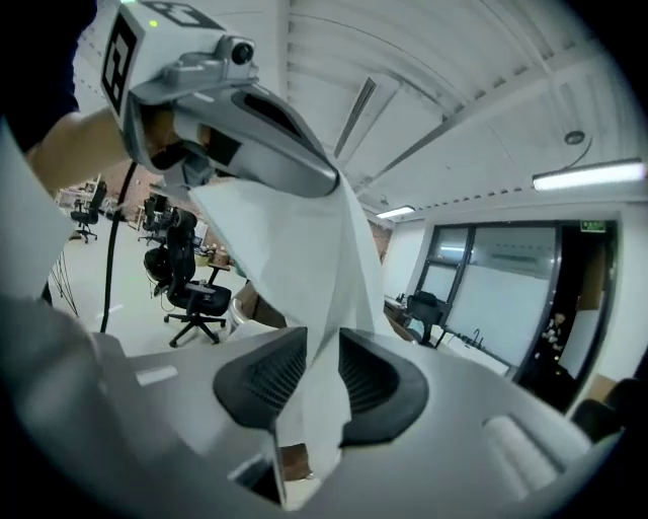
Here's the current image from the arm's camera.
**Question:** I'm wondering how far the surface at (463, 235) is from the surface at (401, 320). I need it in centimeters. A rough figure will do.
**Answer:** about 227 cm

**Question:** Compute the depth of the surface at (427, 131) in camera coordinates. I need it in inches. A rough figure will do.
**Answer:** about 41 in

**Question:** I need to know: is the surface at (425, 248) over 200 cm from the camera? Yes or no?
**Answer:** yes

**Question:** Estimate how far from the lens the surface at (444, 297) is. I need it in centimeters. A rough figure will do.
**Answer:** about 254 cm

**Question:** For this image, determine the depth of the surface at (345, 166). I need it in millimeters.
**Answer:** about 2233 mm

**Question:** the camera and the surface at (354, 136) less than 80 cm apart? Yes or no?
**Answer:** no

